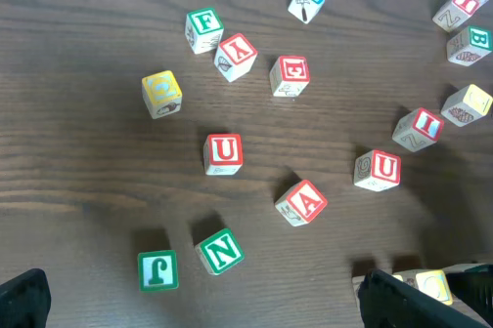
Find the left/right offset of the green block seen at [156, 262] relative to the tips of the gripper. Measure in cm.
3.5 centimeters to the left to line up with the green block seen at [156, 262].
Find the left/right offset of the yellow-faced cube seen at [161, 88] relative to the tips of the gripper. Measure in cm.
3.7 centimeters to the left to line up with the yellow-faced cube seen at [161, 88].
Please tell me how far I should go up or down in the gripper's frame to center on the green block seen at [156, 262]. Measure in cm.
The gripper's vertical error to the green block seen at [156, 262], expressed in its own frame, is 10.0 centimeters down.
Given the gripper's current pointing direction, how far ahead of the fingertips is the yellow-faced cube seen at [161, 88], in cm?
23.1 centimeters or so.
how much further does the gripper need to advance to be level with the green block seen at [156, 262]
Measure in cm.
12.6 centimeters more.
